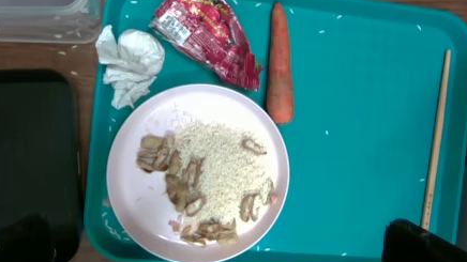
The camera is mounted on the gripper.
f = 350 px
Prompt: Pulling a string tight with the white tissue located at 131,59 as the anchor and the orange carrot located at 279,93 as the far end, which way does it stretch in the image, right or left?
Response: Right.

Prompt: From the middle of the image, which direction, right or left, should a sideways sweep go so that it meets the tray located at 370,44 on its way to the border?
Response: Right.

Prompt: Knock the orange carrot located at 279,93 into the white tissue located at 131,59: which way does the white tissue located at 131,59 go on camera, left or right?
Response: Left.

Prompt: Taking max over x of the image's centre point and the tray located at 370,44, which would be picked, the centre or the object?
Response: The object.

